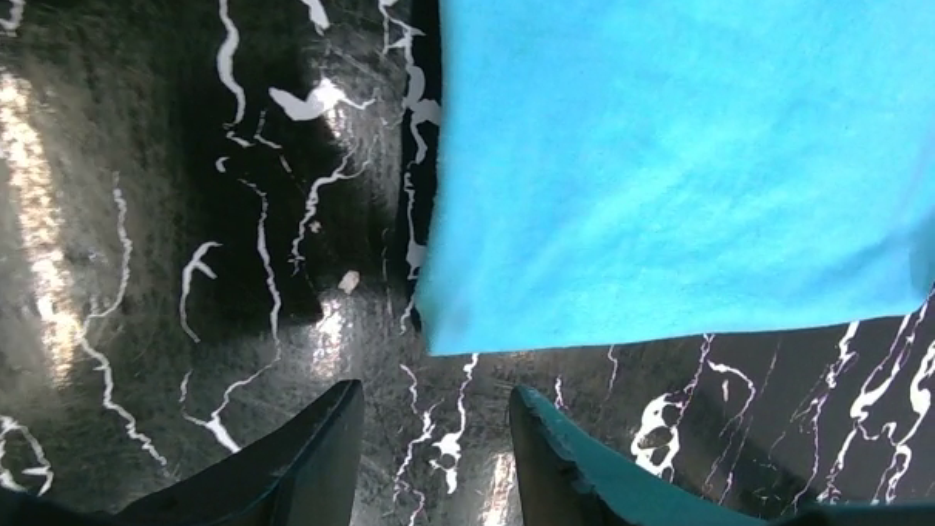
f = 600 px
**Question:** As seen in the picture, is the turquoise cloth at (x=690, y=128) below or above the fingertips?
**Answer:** above

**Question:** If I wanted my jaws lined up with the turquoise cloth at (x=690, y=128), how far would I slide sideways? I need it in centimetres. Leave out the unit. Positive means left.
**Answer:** -7.3

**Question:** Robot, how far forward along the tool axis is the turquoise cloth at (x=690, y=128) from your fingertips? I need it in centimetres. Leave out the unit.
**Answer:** 7.3

